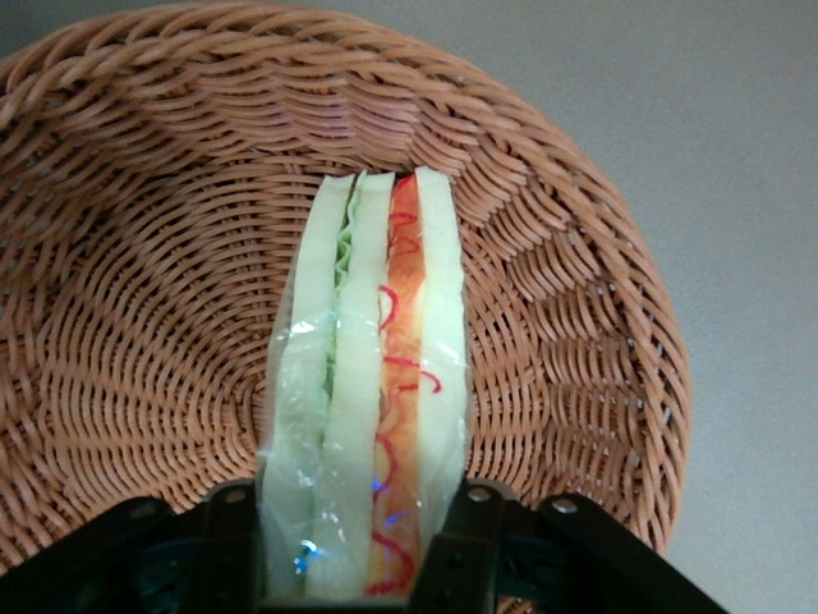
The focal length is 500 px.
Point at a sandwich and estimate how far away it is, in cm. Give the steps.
Pixel: (372, 398)
Edge pixels: (271, 380), (467, 394)
Size in the image = √((467 − 271)² + (394 − 380)²) = 196 px
Real size ≈ 5.0 cm
Depth = focal length × real size / size in the image = 500 × 5.0 / 196 = 12.8 cm
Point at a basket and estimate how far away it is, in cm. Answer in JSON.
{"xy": [142, 294], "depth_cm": 20.1}
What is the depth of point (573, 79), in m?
0.203
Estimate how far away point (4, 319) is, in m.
0.195
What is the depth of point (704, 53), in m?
0.202
